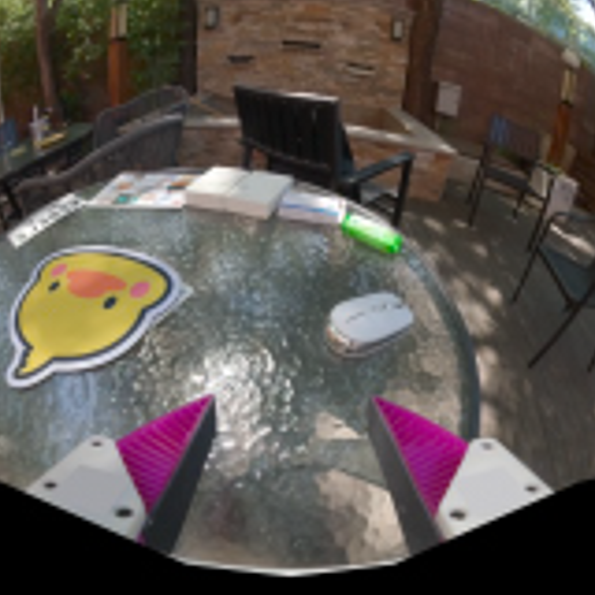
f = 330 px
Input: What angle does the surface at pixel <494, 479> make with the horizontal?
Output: 38°
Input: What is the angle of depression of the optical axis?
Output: 43°
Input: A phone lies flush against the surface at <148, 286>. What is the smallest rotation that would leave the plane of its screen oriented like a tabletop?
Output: 0°
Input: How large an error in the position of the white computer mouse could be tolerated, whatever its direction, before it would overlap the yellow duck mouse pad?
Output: 164 mm
